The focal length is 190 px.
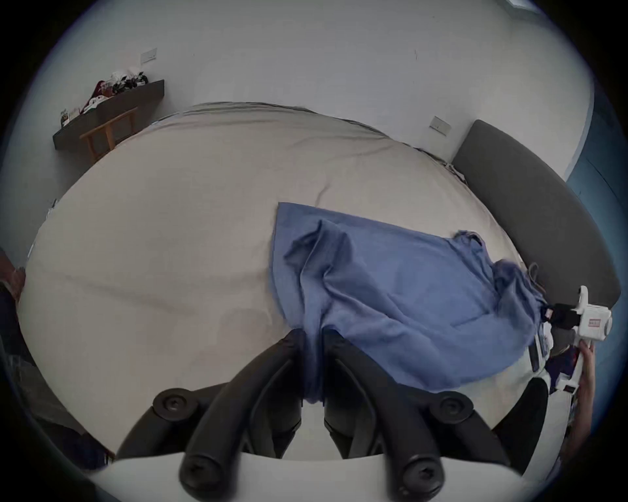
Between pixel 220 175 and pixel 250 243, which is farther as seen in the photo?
pixel 220 175

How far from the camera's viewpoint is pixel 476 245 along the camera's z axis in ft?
1.30

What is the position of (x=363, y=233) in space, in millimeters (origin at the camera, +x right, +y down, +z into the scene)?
(84, -31, 308)

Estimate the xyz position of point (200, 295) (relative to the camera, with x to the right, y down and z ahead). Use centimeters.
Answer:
(-14.2, 5.5, 20.0)

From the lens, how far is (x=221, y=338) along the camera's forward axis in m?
0.18

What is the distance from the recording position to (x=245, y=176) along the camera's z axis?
1.209 ft

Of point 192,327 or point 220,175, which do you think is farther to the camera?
point 220,175

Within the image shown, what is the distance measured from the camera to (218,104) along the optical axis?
0.81 meters

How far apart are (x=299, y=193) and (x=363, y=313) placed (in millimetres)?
270

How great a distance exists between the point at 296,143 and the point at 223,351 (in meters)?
0.60

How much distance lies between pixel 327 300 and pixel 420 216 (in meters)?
0.39

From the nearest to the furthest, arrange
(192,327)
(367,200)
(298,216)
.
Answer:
(192,327) < (298,216) < (367,200)

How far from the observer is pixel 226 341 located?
0.18m

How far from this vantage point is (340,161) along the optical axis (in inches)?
20.62

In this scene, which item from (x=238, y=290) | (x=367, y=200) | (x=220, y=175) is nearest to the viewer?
(x=238, y=290)

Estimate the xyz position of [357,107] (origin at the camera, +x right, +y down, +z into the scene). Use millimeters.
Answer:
(282, -934, 946)

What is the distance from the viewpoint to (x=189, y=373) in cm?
14.2

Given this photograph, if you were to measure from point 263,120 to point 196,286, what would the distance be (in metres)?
0.78

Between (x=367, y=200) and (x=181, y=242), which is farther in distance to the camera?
(x=367, y=200)

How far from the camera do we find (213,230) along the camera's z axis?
26.4 centimetres

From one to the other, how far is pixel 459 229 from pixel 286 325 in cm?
59.4

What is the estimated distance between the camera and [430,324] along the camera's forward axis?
22.0 cm

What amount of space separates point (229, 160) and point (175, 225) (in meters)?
0.24
